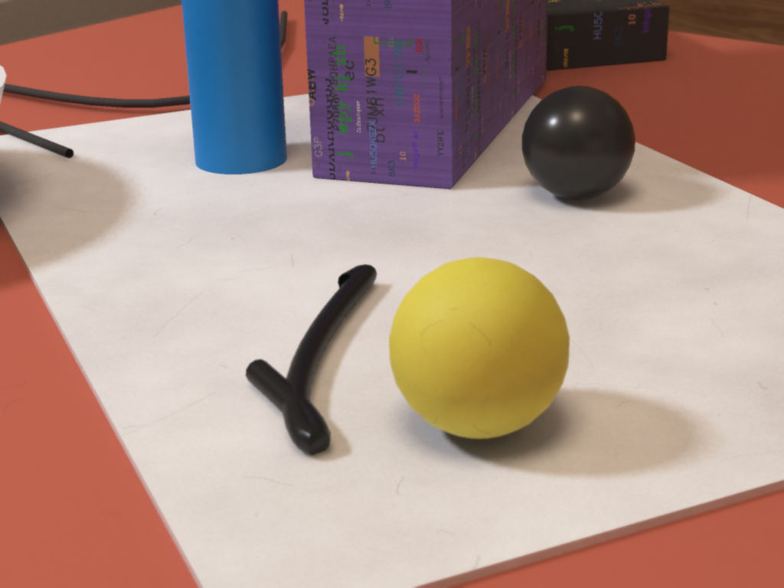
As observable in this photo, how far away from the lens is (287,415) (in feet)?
1.055

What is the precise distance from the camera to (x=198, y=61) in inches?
19.65

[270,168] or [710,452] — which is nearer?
[710,452]

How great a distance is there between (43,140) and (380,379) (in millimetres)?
256

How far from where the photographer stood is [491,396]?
0.298 metres

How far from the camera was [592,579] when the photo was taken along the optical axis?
0.271 m

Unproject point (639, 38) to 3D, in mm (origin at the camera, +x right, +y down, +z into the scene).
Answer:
(123, -127, 665)

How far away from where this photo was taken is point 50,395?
13.84 inches

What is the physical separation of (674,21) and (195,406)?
150.22 inches

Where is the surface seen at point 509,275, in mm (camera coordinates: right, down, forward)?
(27, -4, 306)

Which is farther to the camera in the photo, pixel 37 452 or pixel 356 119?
pixel 356 119

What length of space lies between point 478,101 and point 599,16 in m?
0.170

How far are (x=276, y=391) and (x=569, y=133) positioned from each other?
16.9 centimetres

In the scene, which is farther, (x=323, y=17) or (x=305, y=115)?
(x=305, y=115)

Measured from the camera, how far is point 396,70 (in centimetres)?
47.8

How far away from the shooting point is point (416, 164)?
0.490 m

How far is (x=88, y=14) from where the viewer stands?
5273 millimetres
